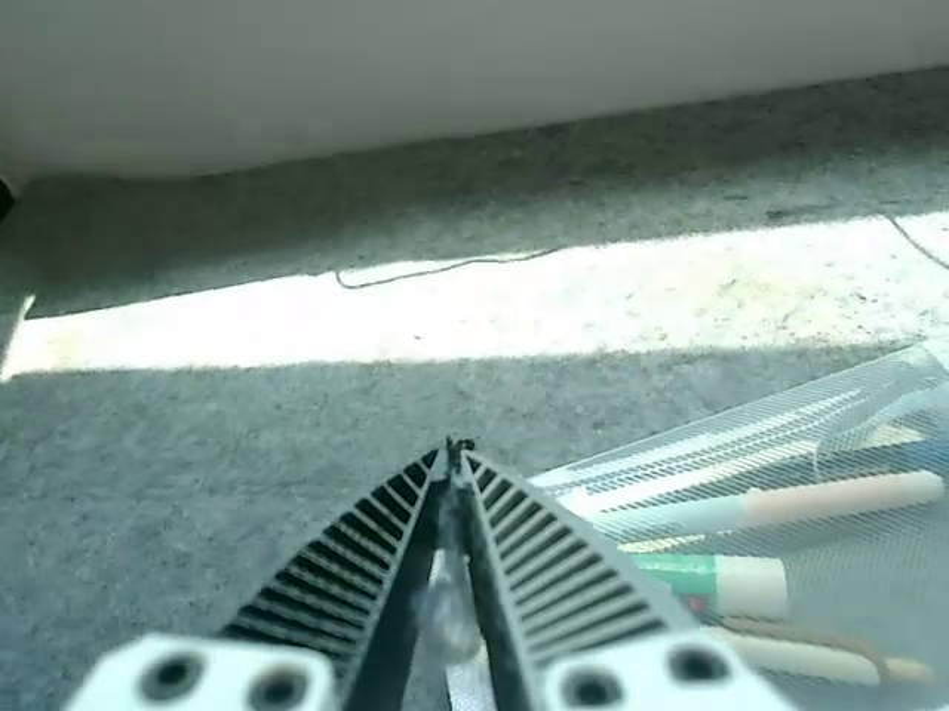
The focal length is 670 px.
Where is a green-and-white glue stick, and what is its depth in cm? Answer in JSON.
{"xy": [730, 585], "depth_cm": 21.5}
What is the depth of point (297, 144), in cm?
50.4
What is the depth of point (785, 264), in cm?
33.5
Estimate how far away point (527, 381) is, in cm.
31.9
